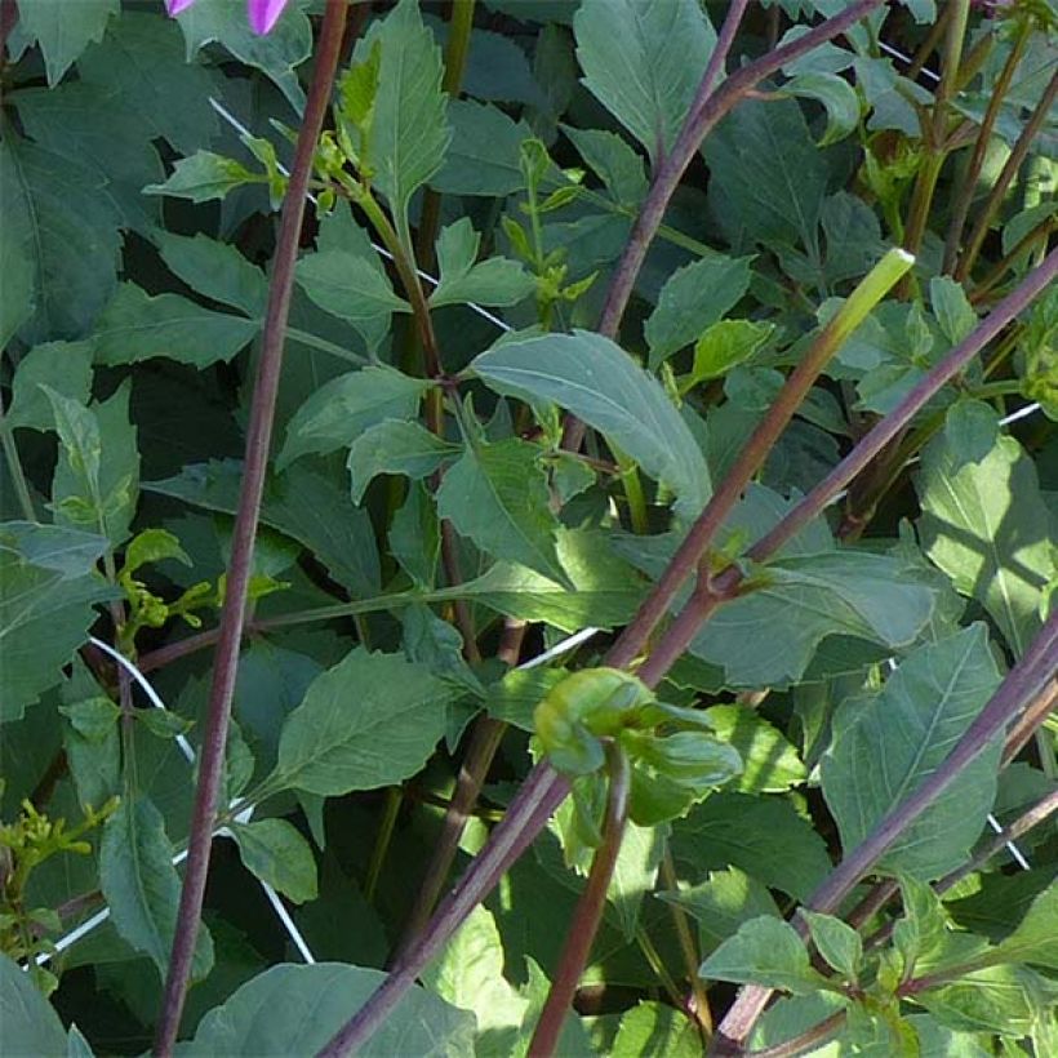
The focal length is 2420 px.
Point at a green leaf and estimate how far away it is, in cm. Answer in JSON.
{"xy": [915, 752], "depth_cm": 94.4}
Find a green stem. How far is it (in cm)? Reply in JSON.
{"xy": [758, 454], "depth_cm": 73.7}
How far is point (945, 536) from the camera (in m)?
1.156
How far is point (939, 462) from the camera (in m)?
1.134
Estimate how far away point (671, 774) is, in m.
0.696
